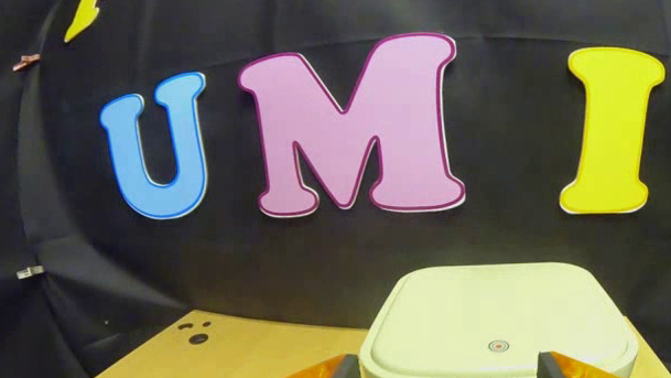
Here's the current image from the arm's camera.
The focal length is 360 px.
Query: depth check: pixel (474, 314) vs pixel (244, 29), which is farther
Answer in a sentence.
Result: Pixel (244, 29), it's more distant.
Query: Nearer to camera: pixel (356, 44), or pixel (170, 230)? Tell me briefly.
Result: Pixel (356, 44), by the look of it.
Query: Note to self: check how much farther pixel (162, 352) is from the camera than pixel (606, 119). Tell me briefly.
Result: About 33.9 cm.
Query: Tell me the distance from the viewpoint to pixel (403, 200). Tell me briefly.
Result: Around 56.2 cm.
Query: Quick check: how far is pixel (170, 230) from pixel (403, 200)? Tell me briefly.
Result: approx 55.1 cm
